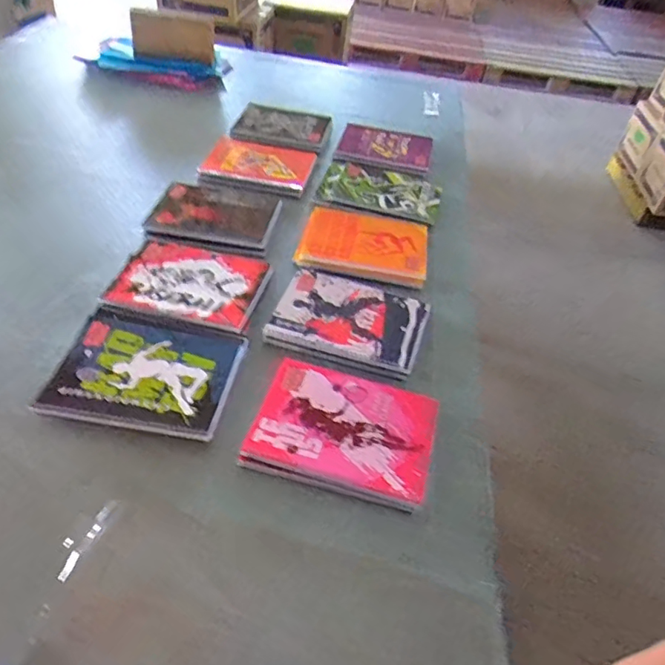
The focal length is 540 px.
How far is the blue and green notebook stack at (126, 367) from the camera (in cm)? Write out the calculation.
Edge pixels: (31, 408), (247, 342)
Actual span ≈ 26.4 cm
Apparent span = √((247 - 31)² + (408 - 342)²) = 226 px
Distance = focal length · actual span / apparent span = 540 · 26.4 / 226 = 63.1 cm
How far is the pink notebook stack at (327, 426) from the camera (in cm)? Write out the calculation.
Edge pixels: (256, 414), (431, 462)
Actual span ≈ 20.4 cm
Apparent span = √((431 - 256)² + (462 - 414)²) = 181 px
Distance = focal length · actual span / apparent span = 540 · 20.4 / 181 = 60.9 cm
